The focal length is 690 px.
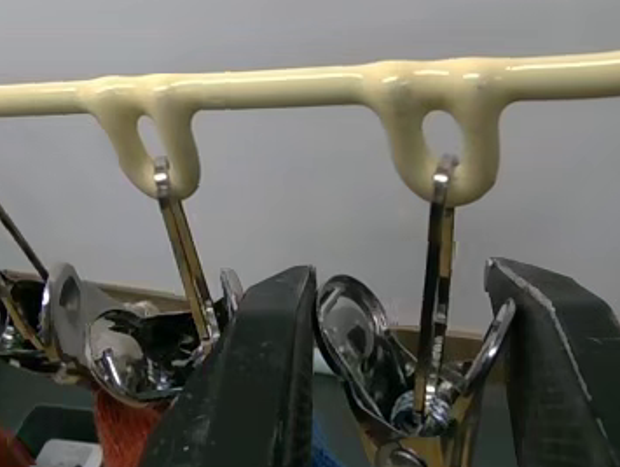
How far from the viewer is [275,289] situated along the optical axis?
88 mm

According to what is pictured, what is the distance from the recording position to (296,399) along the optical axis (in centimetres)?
7.3

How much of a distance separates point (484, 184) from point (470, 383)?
0.029m

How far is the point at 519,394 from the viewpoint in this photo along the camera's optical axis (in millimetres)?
88

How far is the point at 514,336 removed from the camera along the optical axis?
89 mm

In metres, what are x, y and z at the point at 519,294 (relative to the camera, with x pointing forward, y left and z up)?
(0.087, -0.027, -0.008)

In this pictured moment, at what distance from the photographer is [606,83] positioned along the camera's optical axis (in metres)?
0.086

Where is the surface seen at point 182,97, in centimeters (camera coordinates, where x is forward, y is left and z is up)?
(10.8, 2.0, 2.2)

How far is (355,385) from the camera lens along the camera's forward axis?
97 mm

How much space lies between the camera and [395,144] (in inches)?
3.99

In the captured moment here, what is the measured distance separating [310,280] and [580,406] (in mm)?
37

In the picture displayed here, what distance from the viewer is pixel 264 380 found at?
0.071 meters

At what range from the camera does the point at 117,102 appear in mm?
110

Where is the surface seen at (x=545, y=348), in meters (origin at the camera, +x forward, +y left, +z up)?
(0.079, -0.028, -0.013)
